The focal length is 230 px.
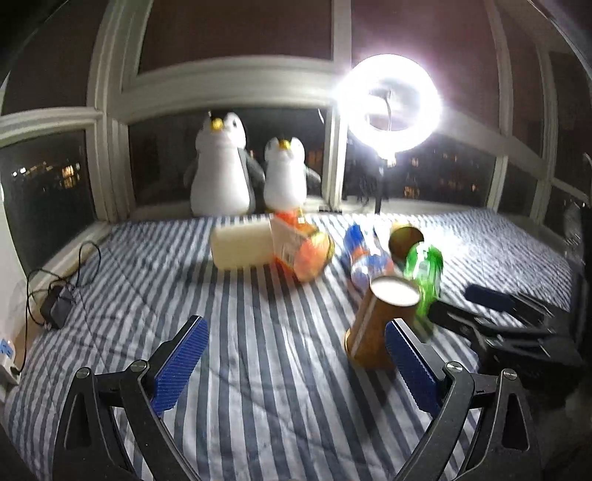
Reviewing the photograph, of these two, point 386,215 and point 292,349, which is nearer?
point 292,349

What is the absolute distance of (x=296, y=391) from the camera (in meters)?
0.187

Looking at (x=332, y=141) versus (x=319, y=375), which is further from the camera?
(x=332, y=141)

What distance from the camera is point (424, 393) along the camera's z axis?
0.211 feet

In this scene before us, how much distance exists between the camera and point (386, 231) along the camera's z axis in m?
0.520

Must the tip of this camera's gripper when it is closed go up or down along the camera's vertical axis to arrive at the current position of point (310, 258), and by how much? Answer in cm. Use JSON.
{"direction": "up", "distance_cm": 2.6}

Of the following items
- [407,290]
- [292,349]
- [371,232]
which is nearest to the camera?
[407,290]

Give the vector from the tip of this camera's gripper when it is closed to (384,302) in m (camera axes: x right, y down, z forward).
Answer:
(0.076, 0.009, 0.054)

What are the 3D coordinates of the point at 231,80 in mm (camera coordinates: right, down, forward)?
(-174, -452, 455)

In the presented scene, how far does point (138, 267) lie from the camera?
34.3 cm

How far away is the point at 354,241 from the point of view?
35.7 centimetres

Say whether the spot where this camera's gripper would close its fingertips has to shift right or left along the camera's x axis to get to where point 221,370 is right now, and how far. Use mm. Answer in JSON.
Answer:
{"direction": "left", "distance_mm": 77}

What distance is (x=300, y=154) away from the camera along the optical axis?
559 millimetres

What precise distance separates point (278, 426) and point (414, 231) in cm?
37.9

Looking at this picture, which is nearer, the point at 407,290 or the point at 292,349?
the point at 407,290

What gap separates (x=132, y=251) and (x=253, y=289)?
29.7 cm

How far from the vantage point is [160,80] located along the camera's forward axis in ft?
1.334

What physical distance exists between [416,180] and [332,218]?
44.2cm

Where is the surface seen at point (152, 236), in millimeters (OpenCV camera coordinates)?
(-330, -36, 446)

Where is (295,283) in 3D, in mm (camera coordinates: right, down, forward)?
(-4, 46, 338)

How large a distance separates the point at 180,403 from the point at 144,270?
263 millimetres

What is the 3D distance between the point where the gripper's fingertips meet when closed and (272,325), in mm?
145

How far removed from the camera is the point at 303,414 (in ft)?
0.539

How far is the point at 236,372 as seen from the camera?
0.659 ft

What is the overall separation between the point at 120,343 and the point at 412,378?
0.300 metres

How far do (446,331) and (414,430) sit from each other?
153mm

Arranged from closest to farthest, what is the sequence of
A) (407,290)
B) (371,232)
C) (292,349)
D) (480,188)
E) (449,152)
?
(407,290)
(292,349)
(371,232)
(449,152)
(480,188)
